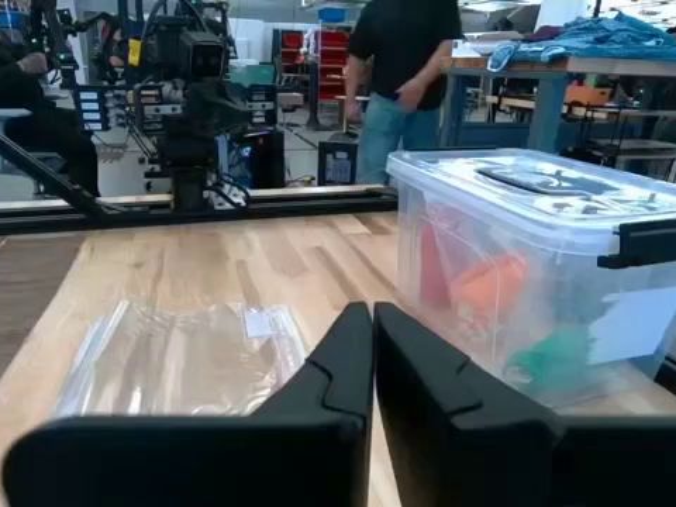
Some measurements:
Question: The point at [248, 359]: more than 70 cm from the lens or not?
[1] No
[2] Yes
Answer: [1] No

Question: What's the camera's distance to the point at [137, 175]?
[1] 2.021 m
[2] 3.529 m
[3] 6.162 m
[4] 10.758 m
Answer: [2] 3.529 m

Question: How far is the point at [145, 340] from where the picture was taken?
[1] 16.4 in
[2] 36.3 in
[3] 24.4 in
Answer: [1] 16.4 in

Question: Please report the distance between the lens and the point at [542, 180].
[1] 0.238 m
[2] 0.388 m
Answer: [2] 0.388 m

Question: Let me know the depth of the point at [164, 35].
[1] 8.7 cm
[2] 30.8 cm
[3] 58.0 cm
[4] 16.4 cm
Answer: [3] 58.0 cm

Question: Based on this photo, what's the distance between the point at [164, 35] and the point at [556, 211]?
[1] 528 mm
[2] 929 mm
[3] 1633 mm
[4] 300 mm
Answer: [1] 528 mm

